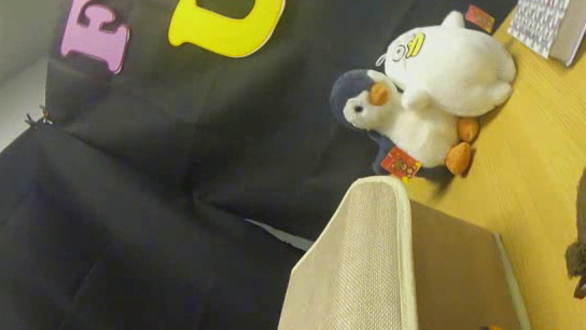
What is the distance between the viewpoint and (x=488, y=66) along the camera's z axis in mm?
418

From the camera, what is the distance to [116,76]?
988 millimetres

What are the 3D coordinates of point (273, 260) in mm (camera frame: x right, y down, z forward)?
(-69, 320, 1022)

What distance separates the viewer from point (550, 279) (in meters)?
0.239

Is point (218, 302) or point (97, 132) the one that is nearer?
point (218, 302)

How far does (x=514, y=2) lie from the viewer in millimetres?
585

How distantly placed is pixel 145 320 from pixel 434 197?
76.1cm

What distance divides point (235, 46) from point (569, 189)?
2.677 feet

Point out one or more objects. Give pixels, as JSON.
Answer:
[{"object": "box", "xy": [372, 313]}]

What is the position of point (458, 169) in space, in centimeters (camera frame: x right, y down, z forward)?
(23.6, 0.5, 47.0)

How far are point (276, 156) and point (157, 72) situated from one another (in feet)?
1.496

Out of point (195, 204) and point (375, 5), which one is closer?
point (375, 5)

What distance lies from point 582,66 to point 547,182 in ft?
0.558

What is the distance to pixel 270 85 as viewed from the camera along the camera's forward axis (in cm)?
88.8

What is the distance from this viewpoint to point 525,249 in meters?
0.293

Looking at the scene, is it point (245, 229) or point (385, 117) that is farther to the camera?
point (245, 229)

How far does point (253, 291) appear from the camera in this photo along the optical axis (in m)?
0.929

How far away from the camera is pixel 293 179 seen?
1027 mm
